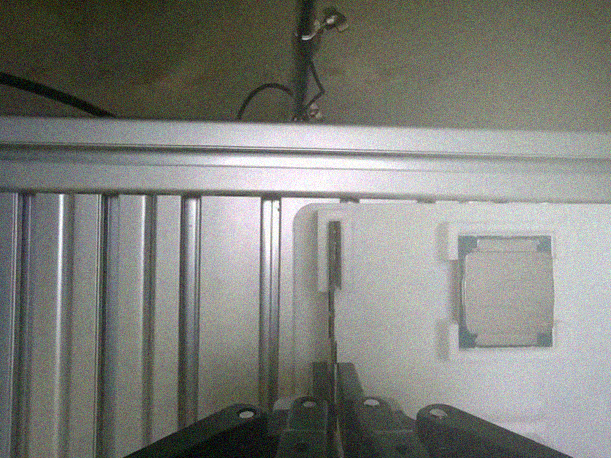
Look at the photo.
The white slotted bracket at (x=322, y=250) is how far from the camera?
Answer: 16.0 cm
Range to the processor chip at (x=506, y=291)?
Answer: 17.2 cm
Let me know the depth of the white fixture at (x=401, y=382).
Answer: 18.2 cm
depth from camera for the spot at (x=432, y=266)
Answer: 18.4 cm
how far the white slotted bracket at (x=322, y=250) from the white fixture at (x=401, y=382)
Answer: 8.0 cm
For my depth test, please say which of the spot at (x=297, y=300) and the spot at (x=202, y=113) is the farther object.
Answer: The spot at (x=202, y=113)
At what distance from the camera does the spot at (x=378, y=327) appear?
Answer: 18.2 cm
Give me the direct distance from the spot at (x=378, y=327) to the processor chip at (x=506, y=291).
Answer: 6.1 cm
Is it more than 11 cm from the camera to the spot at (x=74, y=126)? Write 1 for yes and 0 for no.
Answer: 1
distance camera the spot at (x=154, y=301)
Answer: 18.6 cm
